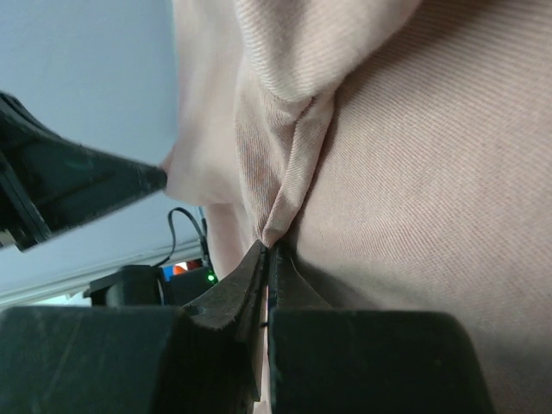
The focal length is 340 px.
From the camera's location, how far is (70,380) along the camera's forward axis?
30 millimetres

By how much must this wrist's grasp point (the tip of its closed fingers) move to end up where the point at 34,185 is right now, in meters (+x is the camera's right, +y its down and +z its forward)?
(-0.154, -0.031, 0.065)

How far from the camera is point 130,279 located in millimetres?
397

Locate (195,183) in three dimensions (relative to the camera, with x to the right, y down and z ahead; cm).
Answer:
(-5.2, -1.3, 20.2)

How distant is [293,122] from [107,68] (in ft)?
1.620

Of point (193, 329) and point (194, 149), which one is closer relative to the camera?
point (193, 329)

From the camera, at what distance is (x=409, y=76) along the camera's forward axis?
6.0cm

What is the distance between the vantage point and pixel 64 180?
0.221m

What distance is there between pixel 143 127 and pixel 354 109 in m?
0.557

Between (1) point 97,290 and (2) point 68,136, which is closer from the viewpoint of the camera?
(1) point 97,290

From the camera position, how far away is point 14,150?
20.9 cm

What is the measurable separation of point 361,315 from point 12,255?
0.787 meters

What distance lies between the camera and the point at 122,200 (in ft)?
0.772

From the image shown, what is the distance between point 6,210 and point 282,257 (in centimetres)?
19.1

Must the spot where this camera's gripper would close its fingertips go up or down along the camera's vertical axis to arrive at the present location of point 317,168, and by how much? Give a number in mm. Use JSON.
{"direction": "up", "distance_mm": 30}

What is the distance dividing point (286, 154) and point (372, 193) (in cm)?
3.6

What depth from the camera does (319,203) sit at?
107mm

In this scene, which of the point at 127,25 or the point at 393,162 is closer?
the point at 393,162

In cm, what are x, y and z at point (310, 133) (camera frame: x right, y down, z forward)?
(0.7, -2.0, 9.3)

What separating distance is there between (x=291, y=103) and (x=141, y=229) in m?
0.695

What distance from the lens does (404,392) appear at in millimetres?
29

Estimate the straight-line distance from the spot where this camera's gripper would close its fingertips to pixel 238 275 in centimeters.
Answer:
4.9

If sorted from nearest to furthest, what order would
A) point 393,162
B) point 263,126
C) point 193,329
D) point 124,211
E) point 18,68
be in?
point 193,329, point 393,162, point 263,126, point 18,68, point 124,211

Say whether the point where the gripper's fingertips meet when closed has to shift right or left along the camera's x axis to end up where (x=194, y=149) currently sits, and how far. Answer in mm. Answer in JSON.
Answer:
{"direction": "left", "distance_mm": 45}

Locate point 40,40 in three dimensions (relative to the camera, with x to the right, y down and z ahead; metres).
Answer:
(-0.310, -0.212, 0.430)

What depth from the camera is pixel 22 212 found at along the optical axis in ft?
0.683

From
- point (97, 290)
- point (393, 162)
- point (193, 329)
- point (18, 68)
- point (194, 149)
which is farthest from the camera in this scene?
point (18, 68)
